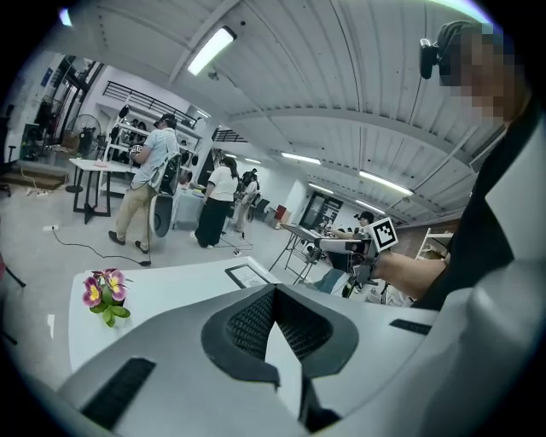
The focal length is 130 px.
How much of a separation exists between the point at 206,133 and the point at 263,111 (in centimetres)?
181.0

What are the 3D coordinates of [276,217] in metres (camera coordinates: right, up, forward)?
(0.150, 0.090, 4.920)

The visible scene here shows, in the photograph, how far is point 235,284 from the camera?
504 millimetres

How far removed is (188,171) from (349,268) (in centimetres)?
346.8

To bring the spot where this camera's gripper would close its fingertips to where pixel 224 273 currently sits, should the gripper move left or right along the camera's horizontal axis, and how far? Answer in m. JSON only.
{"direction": "left", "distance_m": 0.225}

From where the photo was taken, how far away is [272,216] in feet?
16.324

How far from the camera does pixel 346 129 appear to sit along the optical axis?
1949 millimetres

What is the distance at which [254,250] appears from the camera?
107.30 inches

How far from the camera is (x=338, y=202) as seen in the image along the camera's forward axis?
4416 mm

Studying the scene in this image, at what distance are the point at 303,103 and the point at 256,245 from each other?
3.088 metres

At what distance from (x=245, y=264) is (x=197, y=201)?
1943 mm

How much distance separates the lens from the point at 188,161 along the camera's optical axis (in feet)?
8.687

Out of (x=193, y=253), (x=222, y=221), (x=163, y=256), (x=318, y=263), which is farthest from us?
(x=318, y=263)

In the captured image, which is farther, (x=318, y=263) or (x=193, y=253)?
(x=318, y=263)

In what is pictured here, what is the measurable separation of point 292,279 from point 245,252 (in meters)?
1.047

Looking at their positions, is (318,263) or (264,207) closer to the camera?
(318,263)

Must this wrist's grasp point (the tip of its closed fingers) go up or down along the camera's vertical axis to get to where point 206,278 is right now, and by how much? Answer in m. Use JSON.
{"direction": "down", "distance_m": 0.183}

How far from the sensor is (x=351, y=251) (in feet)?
0.870

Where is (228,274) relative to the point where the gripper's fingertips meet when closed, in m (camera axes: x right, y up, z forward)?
(-0.210, -0.195, 0.430)

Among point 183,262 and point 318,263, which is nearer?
point 183,262

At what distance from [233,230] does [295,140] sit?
10.080 ft

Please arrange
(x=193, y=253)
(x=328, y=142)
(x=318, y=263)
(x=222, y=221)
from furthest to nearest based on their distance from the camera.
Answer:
(x=318, y=263) → (x=328, y=142) → (x=222, y=221) → (x=193, y=253)

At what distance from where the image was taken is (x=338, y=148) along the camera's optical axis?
2.752 meters

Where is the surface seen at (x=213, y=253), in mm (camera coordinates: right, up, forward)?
(-987, -560, 2001)

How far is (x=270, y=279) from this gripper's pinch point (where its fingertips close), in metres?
0.604

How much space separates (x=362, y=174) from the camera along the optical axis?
2494mm

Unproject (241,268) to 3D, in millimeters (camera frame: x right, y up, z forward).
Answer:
(-160, -252, 630)
